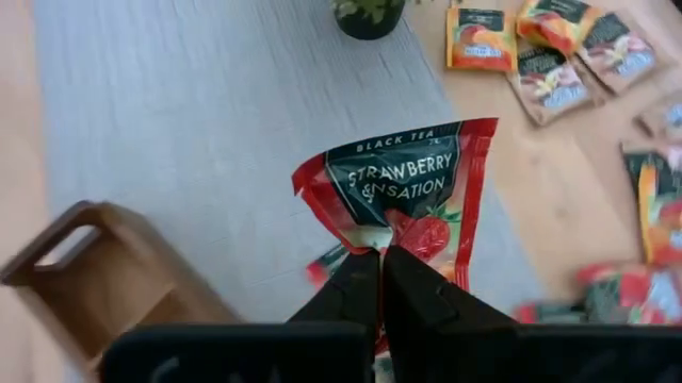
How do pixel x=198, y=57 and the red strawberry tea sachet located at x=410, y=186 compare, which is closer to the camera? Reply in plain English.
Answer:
The red strawberry tea sachet located at x=410, y=186.
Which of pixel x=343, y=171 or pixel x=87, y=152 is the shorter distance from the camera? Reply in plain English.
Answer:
Pretty sure it's pixel x=343, y=171.
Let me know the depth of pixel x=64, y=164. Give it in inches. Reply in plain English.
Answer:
Pixel x=64, y=164 sits about 12.1 inches away.
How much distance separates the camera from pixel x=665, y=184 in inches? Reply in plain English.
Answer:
10.7 inches.
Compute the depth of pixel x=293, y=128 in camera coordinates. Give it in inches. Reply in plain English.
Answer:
Close to 12.2 inches.
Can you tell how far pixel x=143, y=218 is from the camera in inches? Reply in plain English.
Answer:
Depth: 11.3 inches.
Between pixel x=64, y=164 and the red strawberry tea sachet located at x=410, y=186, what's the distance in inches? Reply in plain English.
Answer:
roughly 13.4 inches
